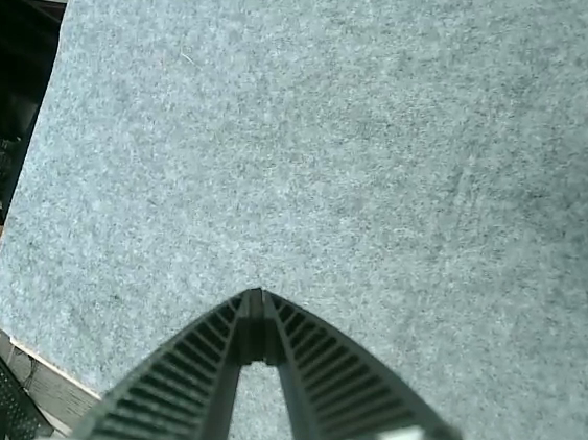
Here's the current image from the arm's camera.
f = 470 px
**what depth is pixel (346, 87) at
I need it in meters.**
0.326 meters.

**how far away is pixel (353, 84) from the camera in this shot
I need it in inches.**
12.8 inches.

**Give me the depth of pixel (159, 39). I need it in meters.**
0.392 meters.

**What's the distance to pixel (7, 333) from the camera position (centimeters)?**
41.8 centimeters.

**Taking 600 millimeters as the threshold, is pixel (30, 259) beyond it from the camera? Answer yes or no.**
No.

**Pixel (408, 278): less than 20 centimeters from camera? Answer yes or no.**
No.

